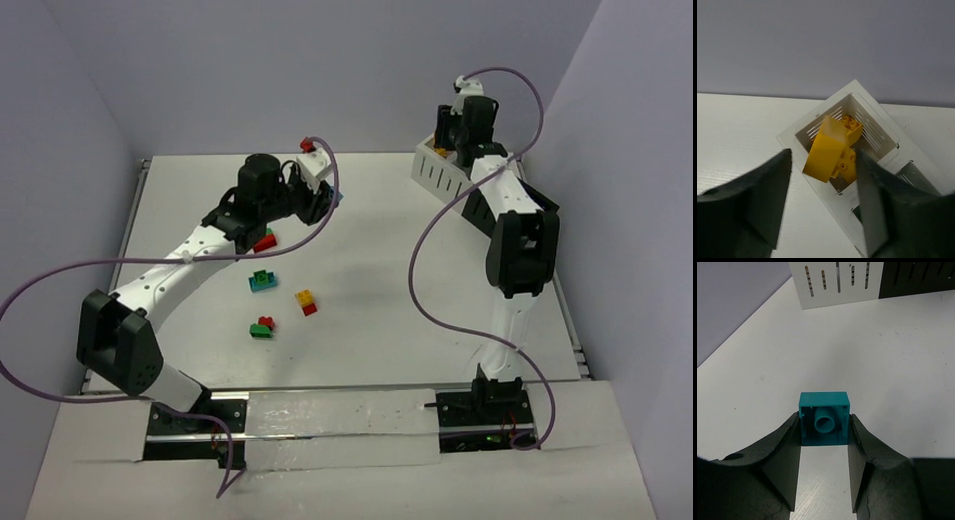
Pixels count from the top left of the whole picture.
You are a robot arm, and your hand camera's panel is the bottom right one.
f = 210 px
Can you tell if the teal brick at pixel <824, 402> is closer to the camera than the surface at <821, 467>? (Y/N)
Y.
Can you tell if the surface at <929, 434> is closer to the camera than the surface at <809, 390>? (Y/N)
Y.
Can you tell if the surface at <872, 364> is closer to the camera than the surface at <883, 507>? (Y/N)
N.
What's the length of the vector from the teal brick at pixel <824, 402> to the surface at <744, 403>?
13.8 in.
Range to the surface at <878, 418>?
15.5 in.
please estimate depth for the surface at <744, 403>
17.3 in.
